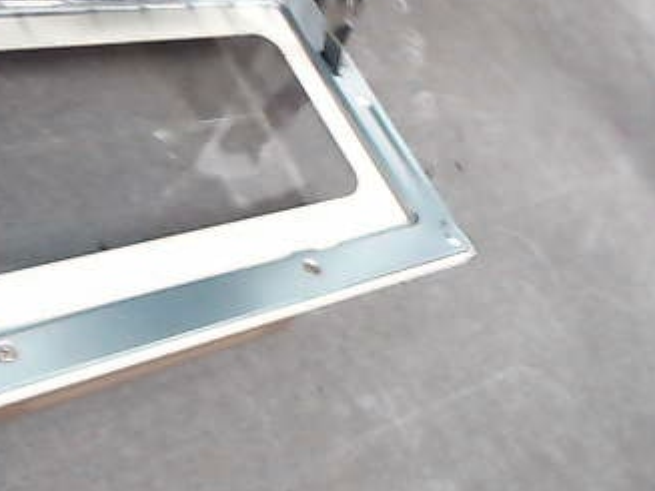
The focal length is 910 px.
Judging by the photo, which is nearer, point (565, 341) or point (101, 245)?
point (101, 245)

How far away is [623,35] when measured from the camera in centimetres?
67.6

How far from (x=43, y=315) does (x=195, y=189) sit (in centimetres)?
13.1

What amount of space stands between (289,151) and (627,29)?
0.358 meters

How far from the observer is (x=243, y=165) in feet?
1.372

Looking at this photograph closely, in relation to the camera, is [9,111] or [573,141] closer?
[9,111]

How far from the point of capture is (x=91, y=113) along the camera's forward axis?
15.33 inches

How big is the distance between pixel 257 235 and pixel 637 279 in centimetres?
27.2

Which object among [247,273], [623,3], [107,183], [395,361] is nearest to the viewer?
[247,273]

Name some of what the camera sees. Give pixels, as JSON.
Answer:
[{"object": "glass pane", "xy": [23, 161]}]

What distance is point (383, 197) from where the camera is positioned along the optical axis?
0.389 metres

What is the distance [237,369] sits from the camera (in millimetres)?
354

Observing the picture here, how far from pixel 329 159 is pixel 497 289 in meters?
0.106

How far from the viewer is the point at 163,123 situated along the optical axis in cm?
40.8

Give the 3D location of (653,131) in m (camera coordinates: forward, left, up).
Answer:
(0.623, -0.215, 0.075)

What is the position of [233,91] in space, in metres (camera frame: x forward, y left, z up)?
(0.443, 0.046, 0.074)

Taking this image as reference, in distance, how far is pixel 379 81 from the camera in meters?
0.504

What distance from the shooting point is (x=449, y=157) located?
497mm
